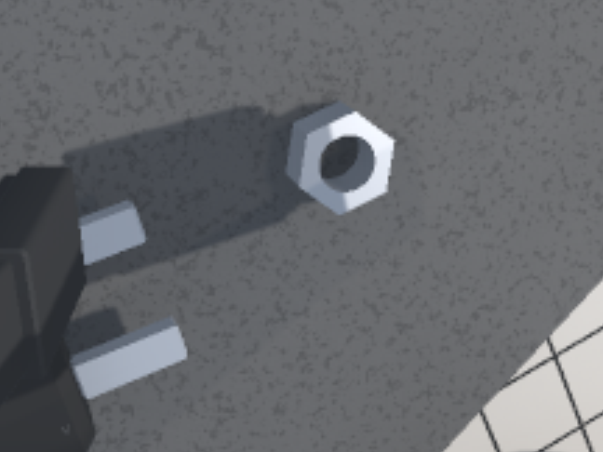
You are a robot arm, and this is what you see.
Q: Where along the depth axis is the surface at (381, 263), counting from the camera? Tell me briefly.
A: Looks like 21.2cm.
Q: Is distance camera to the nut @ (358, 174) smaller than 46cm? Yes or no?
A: Yes
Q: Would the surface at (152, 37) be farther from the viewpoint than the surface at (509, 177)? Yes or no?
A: No
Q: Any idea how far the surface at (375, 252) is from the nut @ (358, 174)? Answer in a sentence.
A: I get 1.8cm.
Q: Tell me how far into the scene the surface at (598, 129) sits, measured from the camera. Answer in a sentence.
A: The camera is 21.6cm from the surface at (598, 129).
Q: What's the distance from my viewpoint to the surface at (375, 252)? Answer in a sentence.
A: The surface at (375, 252) sits about 21.0cm away.
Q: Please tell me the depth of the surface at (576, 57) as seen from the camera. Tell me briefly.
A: Roughly 21.0cm from the viewpoint.
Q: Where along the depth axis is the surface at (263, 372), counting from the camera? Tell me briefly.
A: Roughly 21.2cm.
